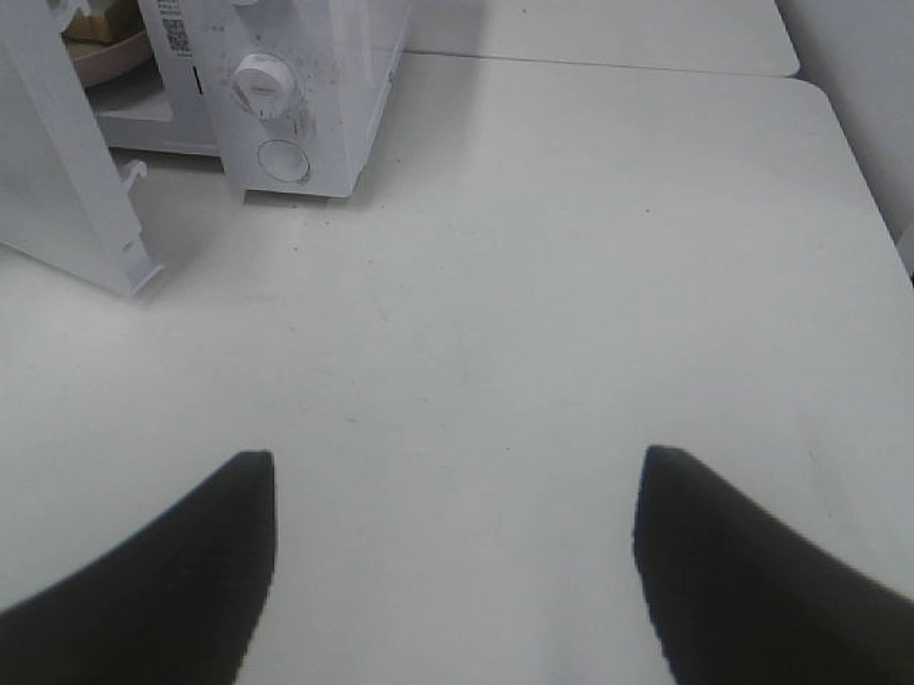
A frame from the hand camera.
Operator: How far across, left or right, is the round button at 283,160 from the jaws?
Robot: 11.4 cm to the left
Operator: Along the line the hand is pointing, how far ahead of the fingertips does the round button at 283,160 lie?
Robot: roughly 41.4 cm
